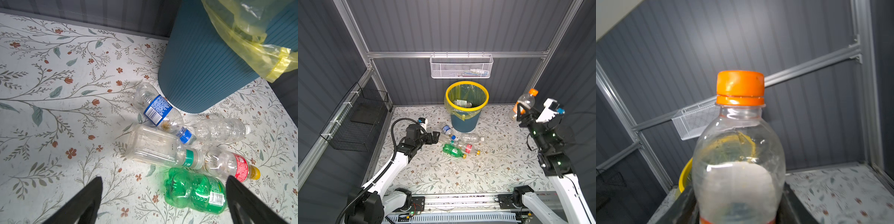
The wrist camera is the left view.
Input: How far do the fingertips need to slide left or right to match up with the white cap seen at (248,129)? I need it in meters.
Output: right by 0.245 m
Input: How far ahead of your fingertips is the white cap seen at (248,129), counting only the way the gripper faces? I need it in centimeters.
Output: 23.7 cm
